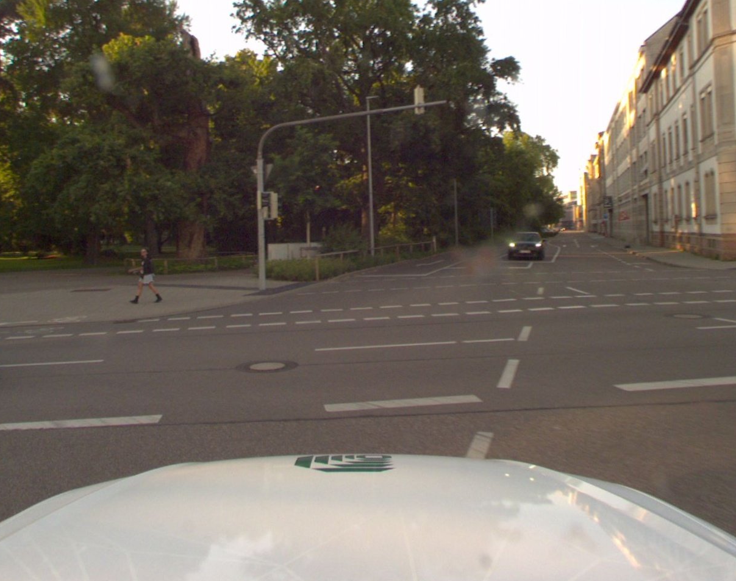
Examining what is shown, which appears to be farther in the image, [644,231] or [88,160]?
[644,231]

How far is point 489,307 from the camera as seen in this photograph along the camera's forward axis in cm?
1311

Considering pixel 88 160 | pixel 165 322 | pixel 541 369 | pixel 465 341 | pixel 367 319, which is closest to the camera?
pixel 541 369

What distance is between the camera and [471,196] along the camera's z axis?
5711 cm

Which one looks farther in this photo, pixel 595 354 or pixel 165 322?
pixel 165 322

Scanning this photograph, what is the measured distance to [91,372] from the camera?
7.65 m

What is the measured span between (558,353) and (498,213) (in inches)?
2439

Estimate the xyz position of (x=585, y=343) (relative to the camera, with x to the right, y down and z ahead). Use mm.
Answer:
(3002, 702, 8581)

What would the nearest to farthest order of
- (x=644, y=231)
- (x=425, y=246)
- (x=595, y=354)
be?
(x=595, y=354) < (x=425, y=246) < (x=644, y=231)

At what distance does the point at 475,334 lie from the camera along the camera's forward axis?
9744 mm

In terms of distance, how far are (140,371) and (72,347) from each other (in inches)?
118

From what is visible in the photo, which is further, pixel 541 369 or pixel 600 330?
pixel 600 330

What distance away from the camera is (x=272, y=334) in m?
10.5

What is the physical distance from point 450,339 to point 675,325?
3808 mm

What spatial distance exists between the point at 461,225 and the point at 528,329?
52.9 meters

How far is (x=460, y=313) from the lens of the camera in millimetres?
12448

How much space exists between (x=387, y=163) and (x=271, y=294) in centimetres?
1783

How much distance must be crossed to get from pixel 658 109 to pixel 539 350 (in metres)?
40.4

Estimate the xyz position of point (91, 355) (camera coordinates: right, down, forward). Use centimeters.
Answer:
(-430, 97, 903)

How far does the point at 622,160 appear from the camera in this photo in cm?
7162

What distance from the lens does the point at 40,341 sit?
10869mm

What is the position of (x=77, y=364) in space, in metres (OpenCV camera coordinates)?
(-4.10, 1.02, 8.20)

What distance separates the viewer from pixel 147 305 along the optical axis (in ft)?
53.3
